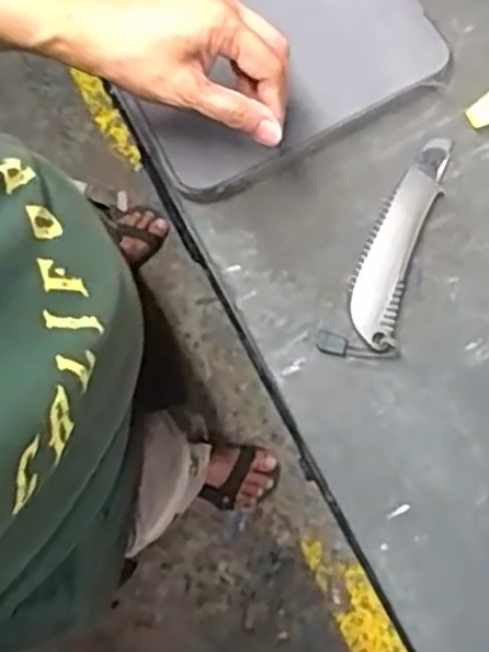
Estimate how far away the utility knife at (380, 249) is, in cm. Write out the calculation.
Edges: (449, 139), (333, 356)
True size across the line of sight ≈ 16.5 cm
Size in the image = √((449 - 333)² + (356 - 139)²) = 246 px
Focal length ≈ 760 px
Depth = focal length × true size / size in the image = 760 × 16.5 / 246 = 51.0 cm
